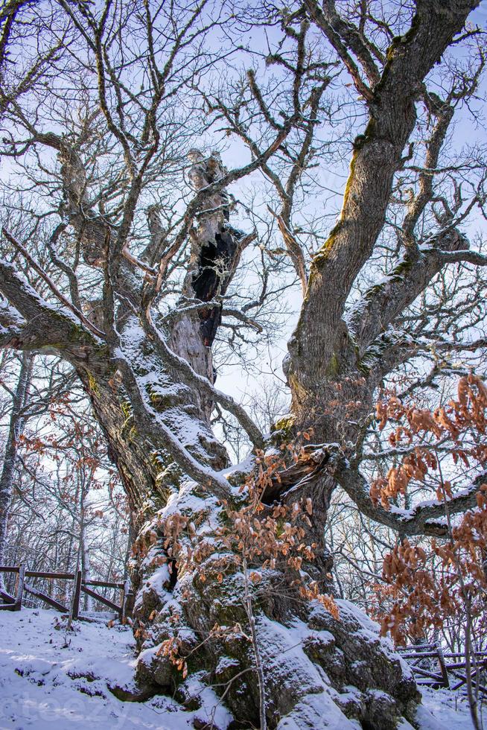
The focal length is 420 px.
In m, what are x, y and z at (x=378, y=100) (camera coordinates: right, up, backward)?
(1.61, 3.15, -4.99)

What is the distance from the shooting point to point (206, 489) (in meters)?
4.14

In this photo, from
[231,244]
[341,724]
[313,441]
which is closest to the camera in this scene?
[341,724]

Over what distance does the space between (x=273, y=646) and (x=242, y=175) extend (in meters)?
4.46

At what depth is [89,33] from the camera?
415 cm

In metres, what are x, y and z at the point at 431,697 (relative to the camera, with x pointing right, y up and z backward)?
(2.39, -4.23, -5.32)

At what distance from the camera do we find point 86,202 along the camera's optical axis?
6621 mm

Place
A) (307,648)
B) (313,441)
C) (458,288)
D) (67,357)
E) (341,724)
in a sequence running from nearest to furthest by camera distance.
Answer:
1. (341,724)
2. (307,648)
3. (313,441)
4. (67,357)
5. (458,288)

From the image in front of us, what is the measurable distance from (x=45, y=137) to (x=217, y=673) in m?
6.57

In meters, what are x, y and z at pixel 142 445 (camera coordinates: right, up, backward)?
(-1.26, -1.00, -5.22)

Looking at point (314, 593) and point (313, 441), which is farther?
point (313, 441)

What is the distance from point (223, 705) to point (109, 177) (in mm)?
6796

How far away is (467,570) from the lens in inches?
92.4

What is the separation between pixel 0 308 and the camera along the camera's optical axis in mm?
4672

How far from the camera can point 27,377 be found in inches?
421

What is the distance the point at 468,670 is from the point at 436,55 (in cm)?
598

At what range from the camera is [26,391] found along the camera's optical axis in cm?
1075

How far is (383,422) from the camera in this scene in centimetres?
261

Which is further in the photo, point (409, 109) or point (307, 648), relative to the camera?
point (409, 109)

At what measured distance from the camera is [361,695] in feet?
11.2

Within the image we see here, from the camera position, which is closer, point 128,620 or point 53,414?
point 128,620

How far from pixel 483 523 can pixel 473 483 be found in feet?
4.39

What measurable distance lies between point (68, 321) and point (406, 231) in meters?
4.48
